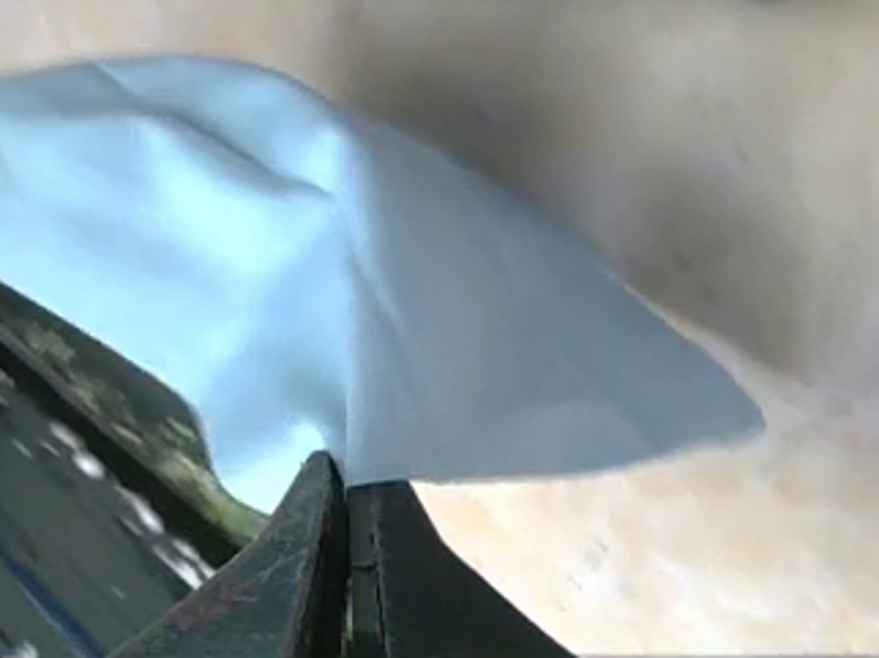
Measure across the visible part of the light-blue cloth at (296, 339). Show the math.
True size: about 6.2 cm
Edges: (219, 475), (412, 139)
Apparent size = sqrt((412 - 219)^2 + (475 - 139)^2) = 387 px
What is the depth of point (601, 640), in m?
0.226
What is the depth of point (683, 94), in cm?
20.6
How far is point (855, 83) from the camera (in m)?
0.184
